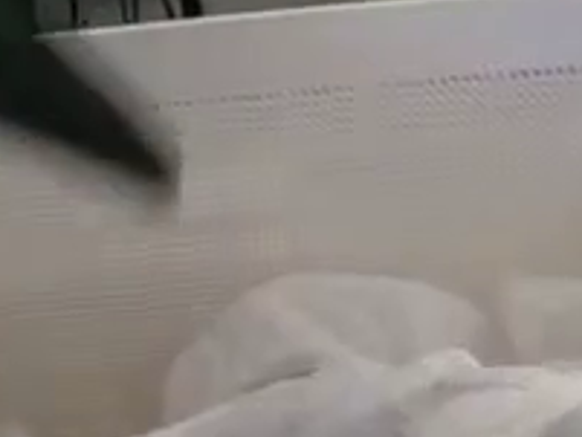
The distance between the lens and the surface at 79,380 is 35.9 cm.
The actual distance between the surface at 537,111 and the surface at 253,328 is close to 12.0 cm.
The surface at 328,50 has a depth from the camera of 30.8 cm.
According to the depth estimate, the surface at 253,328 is 31.8 cm from the camera.
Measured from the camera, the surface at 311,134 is 32.2 cm away.
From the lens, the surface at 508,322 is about 32.9 cm away.
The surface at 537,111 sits 32.6 cm from the camera.
